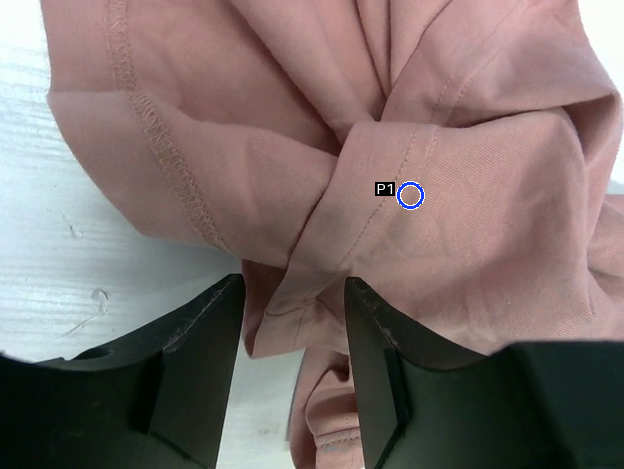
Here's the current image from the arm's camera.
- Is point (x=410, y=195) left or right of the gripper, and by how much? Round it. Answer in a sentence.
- The left-right offset of point (x=410, y=195) with respect to the end effector is 0.04 m to the right.
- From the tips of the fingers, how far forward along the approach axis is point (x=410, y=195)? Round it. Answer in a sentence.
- The axial distance from the jaws to point (x=410, y=195) is 0.01 m.
